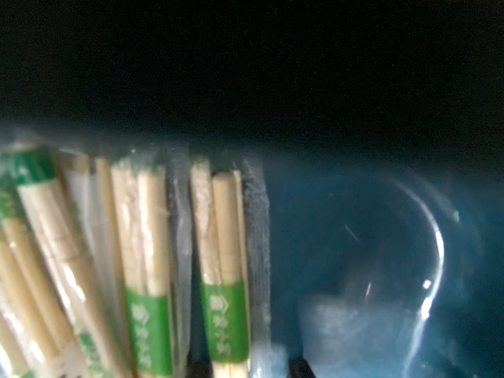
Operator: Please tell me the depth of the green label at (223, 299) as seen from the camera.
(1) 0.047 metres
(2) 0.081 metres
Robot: (2) 0.081 metres
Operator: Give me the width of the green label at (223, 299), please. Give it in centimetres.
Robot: 1.2 centimetres
